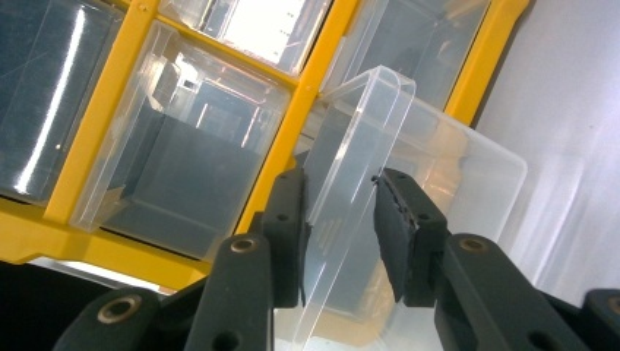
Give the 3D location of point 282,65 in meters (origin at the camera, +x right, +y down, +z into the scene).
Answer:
(-0.016, -0.065, 0.186)

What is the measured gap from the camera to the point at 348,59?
0.598ft

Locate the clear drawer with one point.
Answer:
[439,176]

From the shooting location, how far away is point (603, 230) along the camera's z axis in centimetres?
12.3

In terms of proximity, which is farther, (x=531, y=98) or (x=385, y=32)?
(x=385, y=32)

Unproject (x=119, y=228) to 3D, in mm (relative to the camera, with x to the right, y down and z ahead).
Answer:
(-109, 30, 180)

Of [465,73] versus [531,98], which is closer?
[531,98]

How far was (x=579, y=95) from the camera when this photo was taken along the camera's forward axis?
153mm

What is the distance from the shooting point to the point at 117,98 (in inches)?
6.28

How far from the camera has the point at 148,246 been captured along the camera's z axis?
7.03 inches

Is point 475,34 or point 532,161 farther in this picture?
point 475,34

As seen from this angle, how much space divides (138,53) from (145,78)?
0.012 meters

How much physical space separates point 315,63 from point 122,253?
14.9cm

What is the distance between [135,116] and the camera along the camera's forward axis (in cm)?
16.4

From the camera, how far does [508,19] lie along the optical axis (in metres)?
0.200

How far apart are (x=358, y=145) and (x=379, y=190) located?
15mm

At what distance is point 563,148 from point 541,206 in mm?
30

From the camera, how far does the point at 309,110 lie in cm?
18.3
